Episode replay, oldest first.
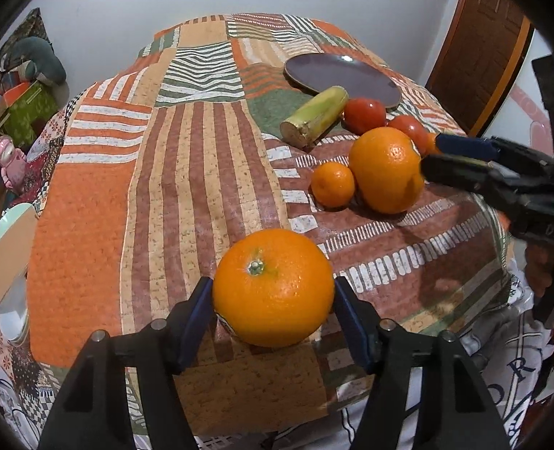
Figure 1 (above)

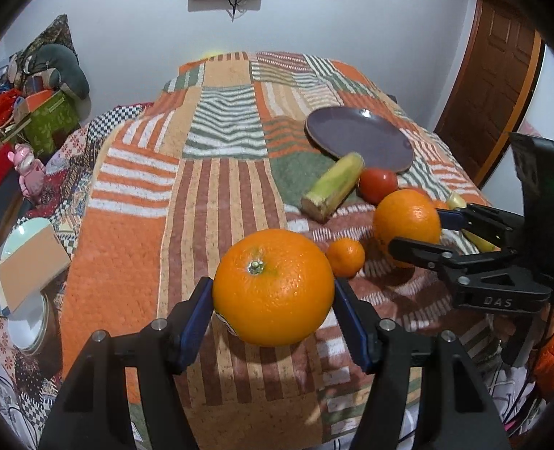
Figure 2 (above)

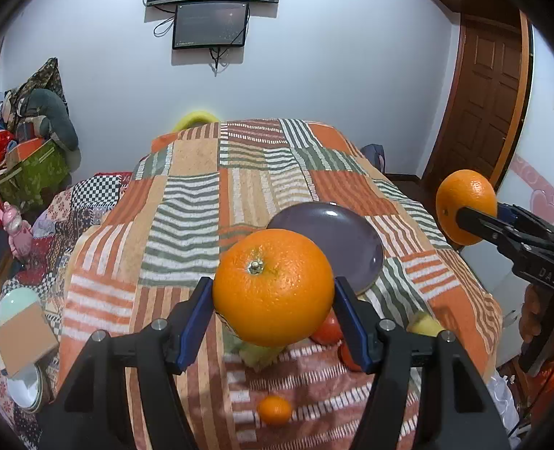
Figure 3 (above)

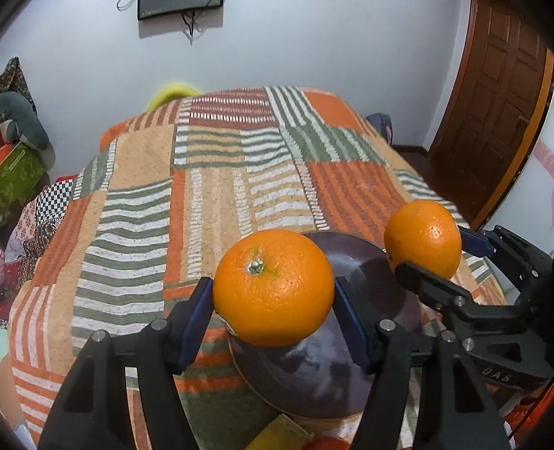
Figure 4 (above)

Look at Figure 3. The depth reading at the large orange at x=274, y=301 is 88 millimetres.
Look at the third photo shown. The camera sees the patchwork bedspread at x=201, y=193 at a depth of 448 millimetres.
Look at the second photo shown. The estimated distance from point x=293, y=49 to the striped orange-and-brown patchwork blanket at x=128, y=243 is 1470 millimetres.
